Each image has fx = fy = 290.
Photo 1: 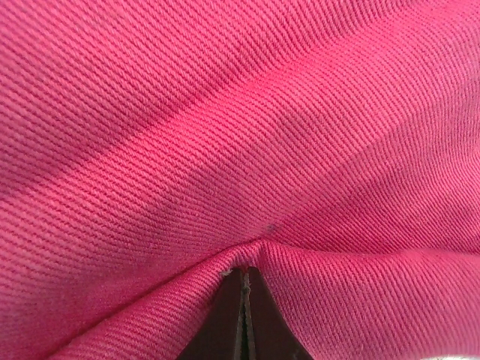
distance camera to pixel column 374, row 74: 80 mm
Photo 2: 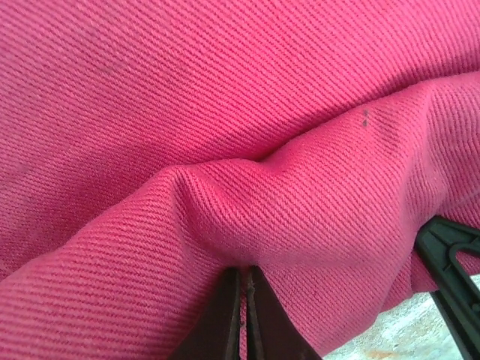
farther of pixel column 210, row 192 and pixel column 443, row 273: Pixel column 443, row 273
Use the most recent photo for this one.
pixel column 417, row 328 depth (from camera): 185 mm
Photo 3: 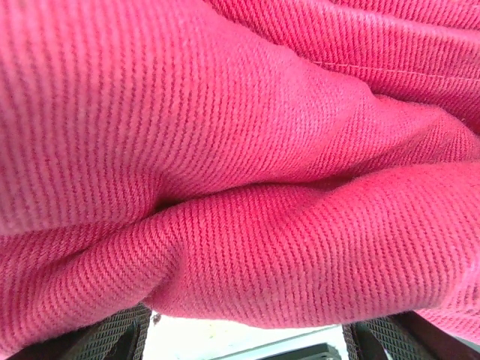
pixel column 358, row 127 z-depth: 71 mm
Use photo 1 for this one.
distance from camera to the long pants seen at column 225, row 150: 73 mm
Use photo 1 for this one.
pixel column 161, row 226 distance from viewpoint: 74 mm
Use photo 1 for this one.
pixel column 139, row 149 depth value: 69 mm
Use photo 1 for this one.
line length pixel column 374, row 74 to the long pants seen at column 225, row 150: 47 mm
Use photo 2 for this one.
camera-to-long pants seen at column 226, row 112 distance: 89 mm
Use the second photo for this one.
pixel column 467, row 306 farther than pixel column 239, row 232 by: 25 mm
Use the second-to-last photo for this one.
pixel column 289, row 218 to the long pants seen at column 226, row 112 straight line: 37 mm
